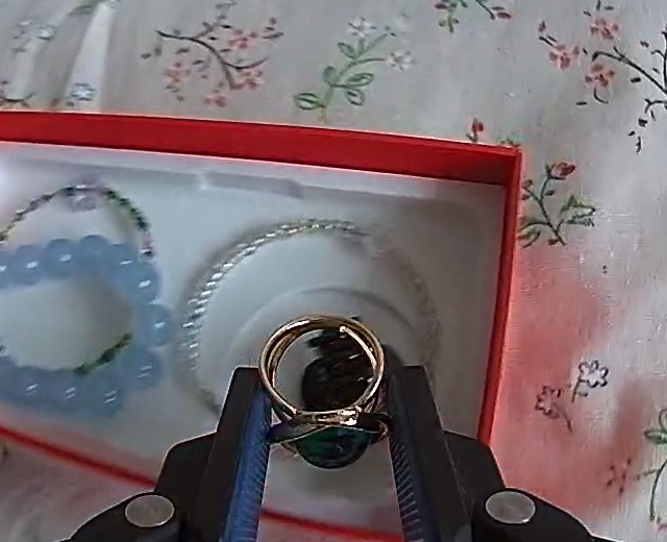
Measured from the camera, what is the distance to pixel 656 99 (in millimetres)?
199

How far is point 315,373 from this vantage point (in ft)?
0.45

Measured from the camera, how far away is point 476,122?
0.21 meters

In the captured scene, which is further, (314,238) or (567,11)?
(567,11)

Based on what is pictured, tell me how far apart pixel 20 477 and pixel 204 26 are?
18.7 cm

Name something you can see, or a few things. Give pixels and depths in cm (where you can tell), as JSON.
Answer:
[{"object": "clear bead bracelet", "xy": [247, 250]}, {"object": "green stone", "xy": [326, 371], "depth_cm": 13.5}, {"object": "red jewelry box", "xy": [186, 131], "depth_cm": 17.1}, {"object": "pale blue bead bracelet", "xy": [62, 323]}]

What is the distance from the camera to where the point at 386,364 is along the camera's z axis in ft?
0.43

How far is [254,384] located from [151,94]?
16.4 centimetres

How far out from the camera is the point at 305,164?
0.17 meters

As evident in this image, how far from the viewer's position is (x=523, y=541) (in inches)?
2.86

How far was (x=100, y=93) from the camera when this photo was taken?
0.25 meters

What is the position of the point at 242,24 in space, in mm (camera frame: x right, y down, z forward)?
(-37, -99, 244)

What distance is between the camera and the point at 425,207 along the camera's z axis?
162 millimetres

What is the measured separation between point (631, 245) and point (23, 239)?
19.1 centimetres

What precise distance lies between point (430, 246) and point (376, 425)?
0.184 ft

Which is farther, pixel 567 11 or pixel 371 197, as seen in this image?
pixel 567 11

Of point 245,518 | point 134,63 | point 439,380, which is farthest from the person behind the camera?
point 134,63

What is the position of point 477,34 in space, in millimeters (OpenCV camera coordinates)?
(54, -87, 222)
